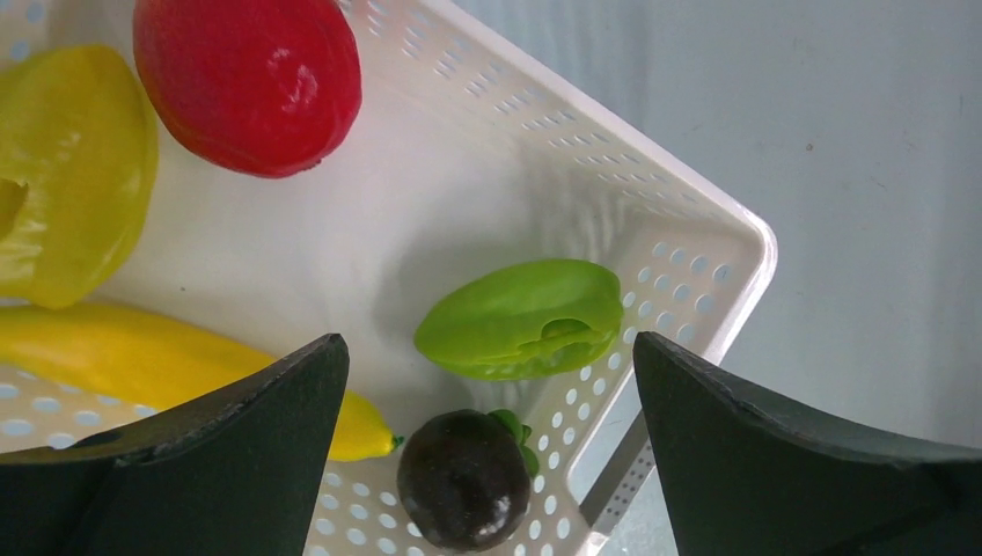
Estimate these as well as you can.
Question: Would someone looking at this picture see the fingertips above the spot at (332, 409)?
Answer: Yes

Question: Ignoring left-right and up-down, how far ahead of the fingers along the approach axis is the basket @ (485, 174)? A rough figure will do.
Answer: 12 cm

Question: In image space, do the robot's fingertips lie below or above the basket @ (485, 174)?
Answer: Below

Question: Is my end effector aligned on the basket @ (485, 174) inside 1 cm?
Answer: No

